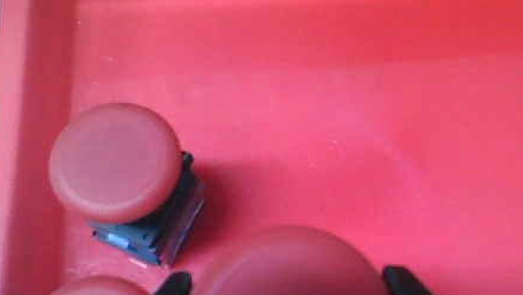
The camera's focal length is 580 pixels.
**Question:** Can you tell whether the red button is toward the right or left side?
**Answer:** Left

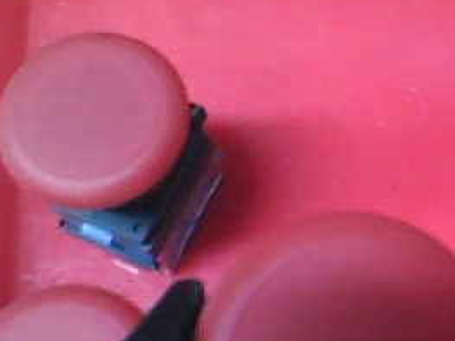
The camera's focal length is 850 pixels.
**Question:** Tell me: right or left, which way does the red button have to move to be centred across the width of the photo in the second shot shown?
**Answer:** Right

